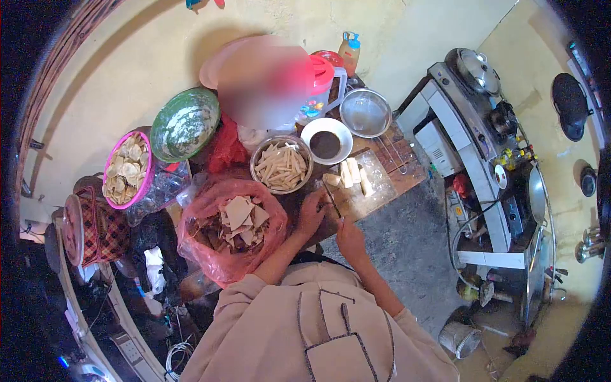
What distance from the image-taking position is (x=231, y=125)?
0.51 m

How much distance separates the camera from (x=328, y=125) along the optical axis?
601 millimetres

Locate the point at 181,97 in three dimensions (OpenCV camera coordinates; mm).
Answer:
(-422, -302, 466)

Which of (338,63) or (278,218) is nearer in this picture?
(278,218)

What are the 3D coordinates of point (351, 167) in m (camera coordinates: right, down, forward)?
(0.115, -0.075, 0.585)

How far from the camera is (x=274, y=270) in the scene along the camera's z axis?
0.44 meters

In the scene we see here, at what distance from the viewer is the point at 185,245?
1.514ft

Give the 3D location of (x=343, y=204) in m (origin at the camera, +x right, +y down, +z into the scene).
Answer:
(0.088, 0.036, 0.573)

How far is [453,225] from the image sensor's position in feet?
4.46

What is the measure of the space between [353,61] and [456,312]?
2132 millimetres

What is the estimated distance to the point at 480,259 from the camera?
111.9 centimetres

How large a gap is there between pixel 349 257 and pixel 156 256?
56.5cm

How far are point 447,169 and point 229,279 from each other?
1.62 metres

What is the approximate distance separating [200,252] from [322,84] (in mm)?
561

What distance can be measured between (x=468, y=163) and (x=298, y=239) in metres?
1.16

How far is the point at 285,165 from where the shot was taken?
0.55 meters

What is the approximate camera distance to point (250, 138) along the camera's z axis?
1.731 ft

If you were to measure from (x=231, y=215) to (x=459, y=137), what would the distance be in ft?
4.22

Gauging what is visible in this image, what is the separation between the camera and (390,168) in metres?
0.63
